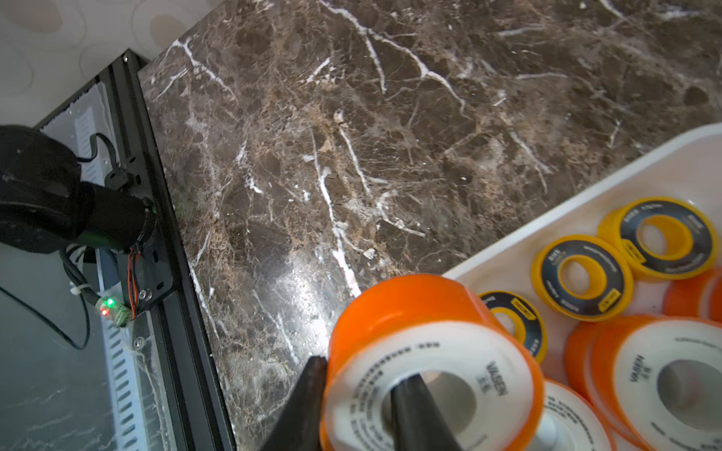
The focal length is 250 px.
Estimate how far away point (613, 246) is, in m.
0.18
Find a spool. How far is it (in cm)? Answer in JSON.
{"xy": [592, 304], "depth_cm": 17.4}
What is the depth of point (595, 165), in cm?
21.1
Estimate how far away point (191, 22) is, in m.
0.43
